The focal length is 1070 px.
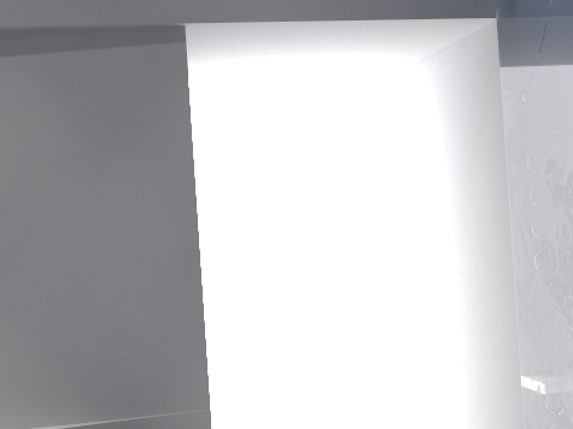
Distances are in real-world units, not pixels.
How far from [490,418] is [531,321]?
1.94 ft

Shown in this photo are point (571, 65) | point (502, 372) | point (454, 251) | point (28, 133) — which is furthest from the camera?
point (454, 251)

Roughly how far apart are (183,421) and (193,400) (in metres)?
0.06

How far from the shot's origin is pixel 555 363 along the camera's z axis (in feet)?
9.68

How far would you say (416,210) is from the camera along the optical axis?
424 centimetres

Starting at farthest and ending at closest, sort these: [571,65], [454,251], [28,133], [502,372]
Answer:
1. [454,251]
2. [502,372]
3. [28,133]
4. [571,65]

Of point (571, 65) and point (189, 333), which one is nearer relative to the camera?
point (571, 65)

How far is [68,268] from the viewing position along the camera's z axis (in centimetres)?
301

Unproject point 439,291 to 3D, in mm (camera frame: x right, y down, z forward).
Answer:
(579, 289, 4014)

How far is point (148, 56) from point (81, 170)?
1.23 feet

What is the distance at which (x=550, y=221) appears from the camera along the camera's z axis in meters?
2.92

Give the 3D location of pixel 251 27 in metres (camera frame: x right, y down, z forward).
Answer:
(-0.10, -0.55, 3.16)

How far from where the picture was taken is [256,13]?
3090 millimetres

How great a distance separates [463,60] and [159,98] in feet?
3.64

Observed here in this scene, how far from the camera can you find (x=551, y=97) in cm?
286

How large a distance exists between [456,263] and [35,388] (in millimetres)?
1559

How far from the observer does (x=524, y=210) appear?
3101mm

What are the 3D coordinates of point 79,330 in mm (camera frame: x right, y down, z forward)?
(-574, 323, 3013)

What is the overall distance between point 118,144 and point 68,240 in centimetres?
30

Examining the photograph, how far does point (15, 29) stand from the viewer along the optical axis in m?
3.00

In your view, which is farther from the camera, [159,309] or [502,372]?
[502,372]

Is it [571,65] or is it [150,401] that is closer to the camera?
[571,65]

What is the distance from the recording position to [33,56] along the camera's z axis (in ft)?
9.86
